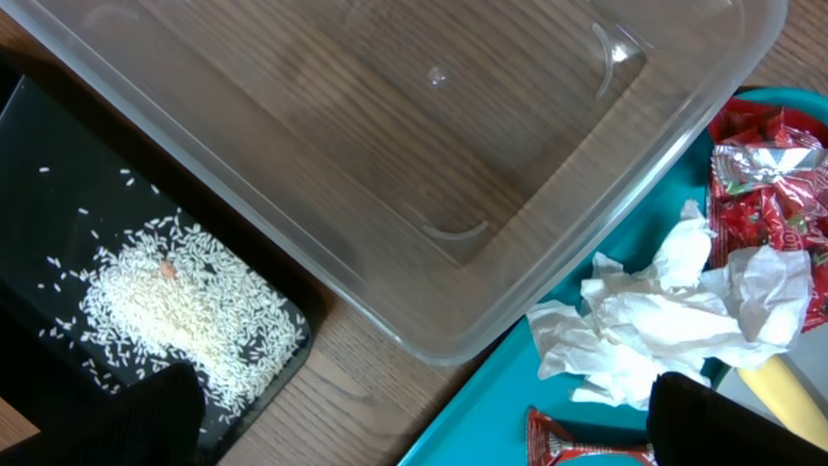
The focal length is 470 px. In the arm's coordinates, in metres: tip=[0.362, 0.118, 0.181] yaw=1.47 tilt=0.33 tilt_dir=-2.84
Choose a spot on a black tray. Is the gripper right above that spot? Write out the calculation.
Black tray: pixel (23, 222)
Going straight down, the gripper lands at: (466, 232)
Offset right in the image: about -0.300 m
Offset up in the image: about -0.005 m (measured in the arm's xy plane; from this camera angle, the point appears above the landing spot)
Image right, in the arm's axes = (cos(yaw), sin(yaw)) = (cos(1.47), sin(1.47)) = (0.101, 0.995)
Image up, in the arm's axes = (-sin(yaw), cos(yaw)) = (-0.995, 0.101)
Move = offset right * image right + offset up * image up = -0.300 * (0.101, 0.995) + (-0.005) * (-0.995, 0.101) = (-0.025, -0.299) m
New position = tip + move = (0.362, 0.118) + (-0.025, -0.299) = (0.337, -0.181) m
Length of the move = sqrt((-0.025)^2 + (-0.299)^2) = 0.300 m
Lined up (within 0.02 m)? 0.300 >= 0.02, so no
